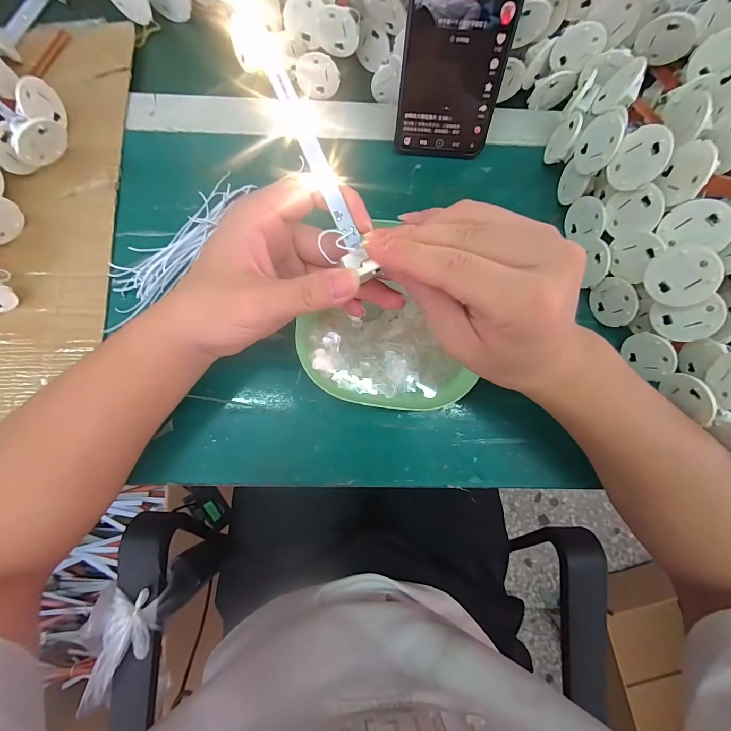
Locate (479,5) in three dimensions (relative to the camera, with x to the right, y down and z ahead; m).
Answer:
(0.077, -0.243, 0.236)

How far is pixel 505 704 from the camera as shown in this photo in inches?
9.31

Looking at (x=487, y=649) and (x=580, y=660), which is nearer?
(x=487, y=649)

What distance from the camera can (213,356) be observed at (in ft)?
0.73

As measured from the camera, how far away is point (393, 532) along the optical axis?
47.9cm

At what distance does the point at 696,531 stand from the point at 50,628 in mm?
1097

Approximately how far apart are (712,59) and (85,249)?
50.4 centimetres

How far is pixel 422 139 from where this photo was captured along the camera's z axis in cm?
29.9

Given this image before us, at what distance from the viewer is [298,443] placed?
0.28 m

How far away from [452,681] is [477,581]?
0.648ft

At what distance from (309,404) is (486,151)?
0.903ft

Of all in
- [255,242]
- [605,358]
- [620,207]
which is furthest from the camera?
[620,207]

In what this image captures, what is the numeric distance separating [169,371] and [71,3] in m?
0.40

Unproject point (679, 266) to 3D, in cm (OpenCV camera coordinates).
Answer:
(20.5, -6.5, 22.8)

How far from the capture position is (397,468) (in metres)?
0.27

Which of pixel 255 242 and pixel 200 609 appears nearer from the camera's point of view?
pixel 255 242

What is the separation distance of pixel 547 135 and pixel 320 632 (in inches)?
18.47

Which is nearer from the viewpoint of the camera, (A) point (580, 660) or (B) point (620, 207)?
(B) point (620, 207)

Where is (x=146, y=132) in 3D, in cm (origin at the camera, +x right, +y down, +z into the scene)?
(-19.3, -20.7, 30.8)

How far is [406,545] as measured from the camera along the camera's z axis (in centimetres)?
47.1

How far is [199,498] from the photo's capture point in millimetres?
518

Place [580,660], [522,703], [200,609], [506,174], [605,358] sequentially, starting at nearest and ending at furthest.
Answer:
[605,358]
[522,703]
[506,174]
[580,660]
[200,609]

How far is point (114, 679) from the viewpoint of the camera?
14.53 inches
